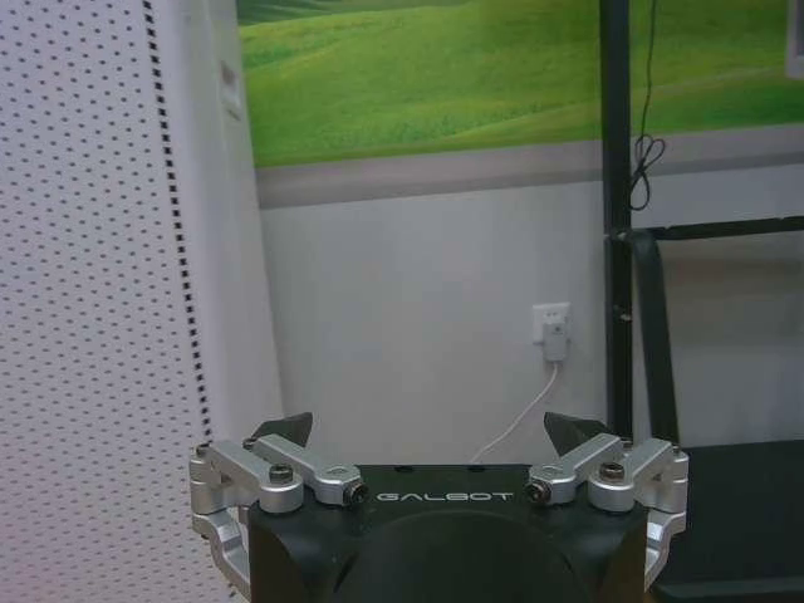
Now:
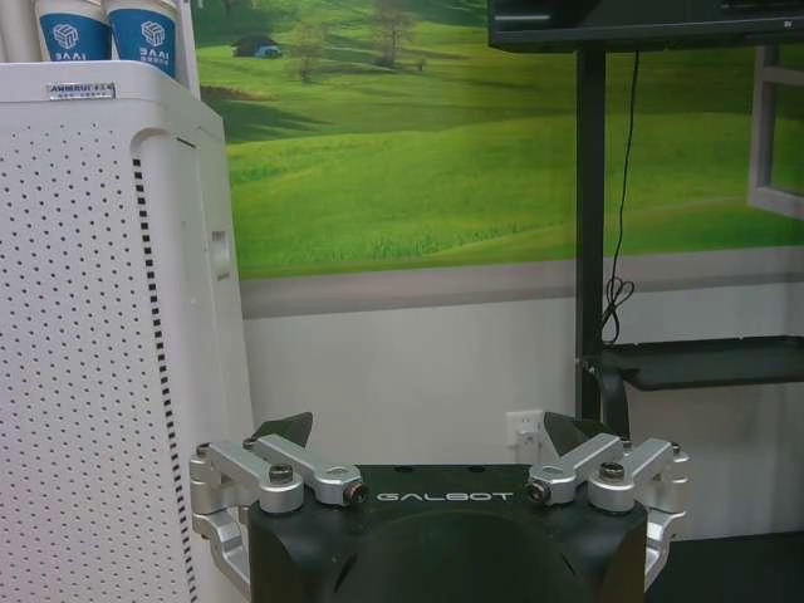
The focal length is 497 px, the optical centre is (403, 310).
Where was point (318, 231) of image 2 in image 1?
[332, 115]
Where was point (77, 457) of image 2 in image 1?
[83, 260]
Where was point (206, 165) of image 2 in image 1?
out of view
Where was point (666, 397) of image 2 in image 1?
[702, 289]
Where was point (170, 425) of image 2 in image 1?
[178, 225]
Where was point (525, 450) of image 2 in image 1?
[553, 343]
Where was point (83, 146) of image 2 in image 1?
out of view
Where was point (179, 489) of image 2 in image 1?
[188, 298]
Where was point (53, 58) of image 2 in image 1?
out of view
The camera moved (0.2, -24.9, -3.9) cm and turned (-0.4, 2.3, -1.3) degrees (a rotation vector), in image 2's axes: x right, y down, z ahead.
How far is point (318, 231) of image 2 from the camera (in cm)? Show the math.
Same point in image 1: (332, 115)
Lens distortion: small
With the camera's turn undone = (332, 115) rotated by (0.4, -2.3, 1.3) degrees = (316, 108)
Shift in y = 108 - 231 = -123 px
Pixels from centre = 108 - 310 = -202 px
Depth = (focal length * move down - pixels from centre * move ahead) / shift = (497 * (-24.9) - (-202) * (-3.9)) / (-123) = (-12375.3 - 787.8) / (-123) = -13163.1 / (-123) = 107.0 cm
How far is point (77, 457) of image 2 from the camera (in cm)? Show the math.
Same point in image 1: (83, 260)
Lens distortion: small
With the camera's turn undone = (83, 260) rotated by (0.4, -2.3, 1.3) degrees = (55, 247)
Shift in y = 247 - 457 = -210 px
Pixels from centre = 247 - 310 = -63 px
Depth = (focal length * move down - pixels from centre * move ahead) / shift = (497 * (-24.9) - (-63) * (-3.9)) / (-210) = (-12375.3 - 245.7) / (-210) = -12621 / (-210) = 60.1 cm
